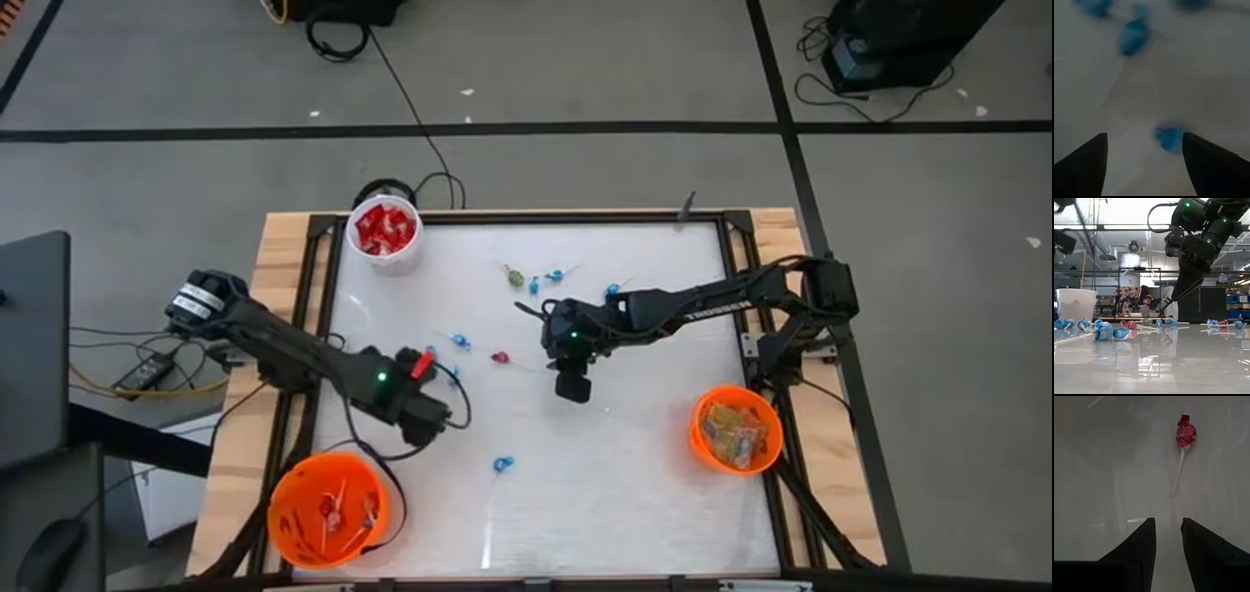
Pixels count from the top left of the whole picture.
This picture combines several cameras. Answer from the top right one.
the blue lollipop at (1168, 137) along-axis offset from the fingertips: 5.6 centimetres
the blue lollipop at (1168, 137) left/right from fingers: right: 2.4 centimetres
